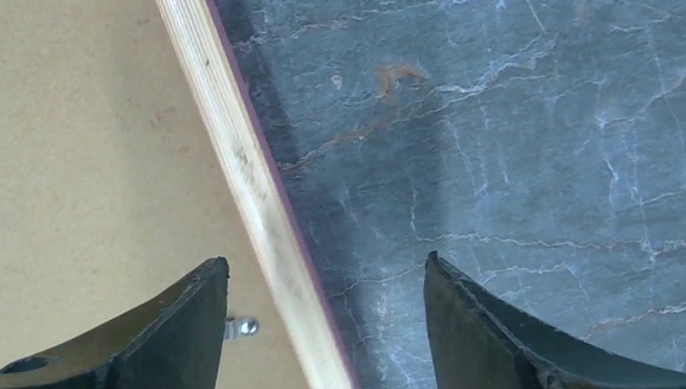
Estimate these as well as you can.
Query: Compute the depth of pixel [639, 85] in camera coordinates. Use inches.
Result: Approx. 7.7 inches.
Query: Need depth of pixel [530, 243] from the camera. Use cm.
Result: Approx. 20.4 centimetres.
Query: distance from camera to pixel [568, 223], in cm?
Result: Approx. 20.3 centimetres.
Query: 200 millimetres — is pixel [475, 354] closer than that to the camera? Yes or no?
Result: Yes.
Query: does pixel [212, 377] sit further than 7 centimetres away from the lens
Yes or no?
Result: Yes.
